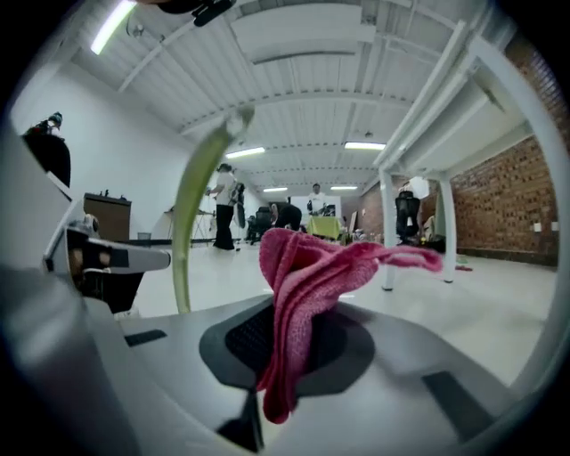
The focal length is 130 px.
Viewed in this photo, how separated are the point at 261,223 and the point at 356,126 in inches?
137.88

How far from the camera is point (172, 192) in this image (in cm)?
250.4

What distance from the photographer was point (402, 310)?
0.39 metres

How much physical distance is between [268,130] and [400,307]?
3812mm

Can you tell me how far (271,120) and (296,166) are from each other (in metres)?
2.27

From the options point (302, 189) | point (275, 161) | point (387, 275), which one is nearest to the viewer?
point (387, 275)

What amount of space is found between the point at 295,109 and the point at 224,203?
2.35 meters

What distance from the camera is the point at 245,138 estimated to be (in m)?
3.15

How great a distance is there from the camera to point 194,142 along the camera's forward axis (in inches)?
115.74

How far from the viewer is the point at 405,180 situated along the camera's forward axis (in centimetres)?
275.5

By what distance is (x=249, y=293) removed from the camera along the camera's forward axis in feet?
2.09

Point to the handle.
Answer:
[199, 191]

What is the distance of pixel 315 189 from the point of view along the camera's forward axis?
360.0cm

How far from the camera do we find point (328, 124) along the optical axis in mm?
2578

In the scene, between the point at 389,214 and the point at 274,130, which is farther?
the point at 274,130

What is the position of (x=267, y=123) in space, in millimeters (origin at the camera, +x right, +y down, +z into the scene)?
(-486, -2433, 2639)

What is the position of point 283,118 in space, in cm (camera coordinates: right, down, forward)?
(-11.1, -243.1, 250.7)

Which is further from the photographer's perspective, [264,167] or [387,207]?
[264,167]
